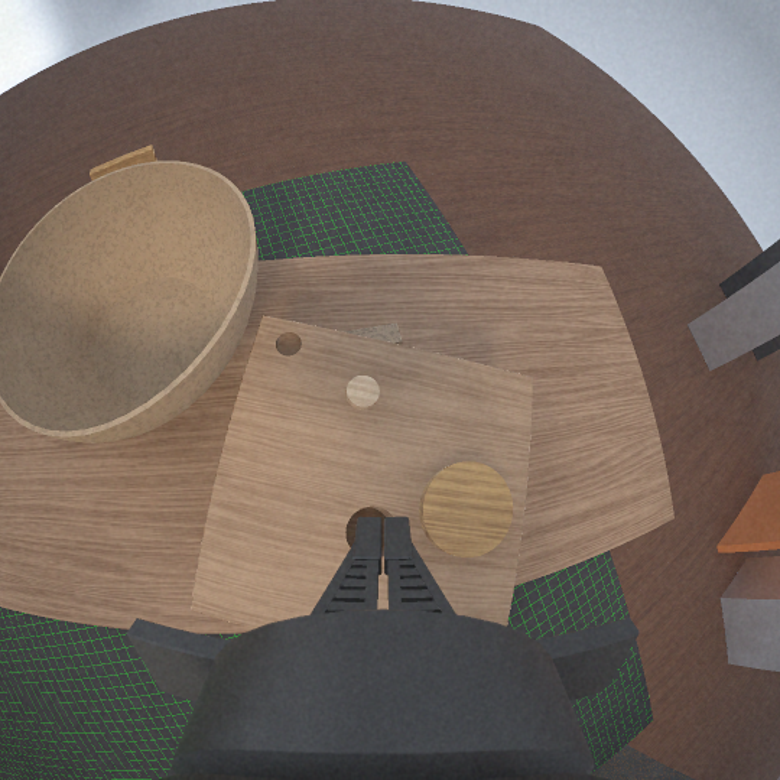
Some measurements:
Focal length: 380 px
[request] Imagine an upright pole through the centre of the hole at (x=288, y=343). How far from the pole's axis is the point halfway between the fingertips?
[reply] 10.8cm
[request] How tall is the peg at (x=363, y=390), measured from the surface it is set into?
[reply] 0.7cm
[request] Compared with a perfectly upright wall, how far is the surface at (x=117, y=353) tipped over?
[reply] 90°
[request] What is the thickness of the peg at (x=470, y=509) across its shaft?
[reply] 5.3cm
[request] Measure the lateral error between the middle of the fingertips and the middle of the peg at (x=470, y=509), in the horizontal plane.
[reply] 5.7cm
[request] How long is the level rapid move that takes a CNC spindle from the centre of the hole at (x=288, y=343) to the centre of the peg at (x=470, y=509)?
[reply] 13.8cm
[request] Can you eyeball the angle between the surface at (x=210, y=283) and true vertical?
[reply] 46°
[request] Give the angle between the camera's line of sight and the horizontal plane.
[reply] 69°
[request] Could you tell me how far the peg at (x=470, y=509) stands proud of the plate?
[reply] 0.8cm
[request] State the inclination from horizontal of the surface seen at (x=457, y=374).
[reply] 0°
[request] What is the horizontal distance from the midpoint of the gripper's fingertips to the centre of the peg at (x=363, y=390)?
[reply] 6.9cm
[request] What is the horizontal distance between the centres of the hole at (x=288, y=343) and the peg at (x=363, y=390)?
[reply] 5.2cm
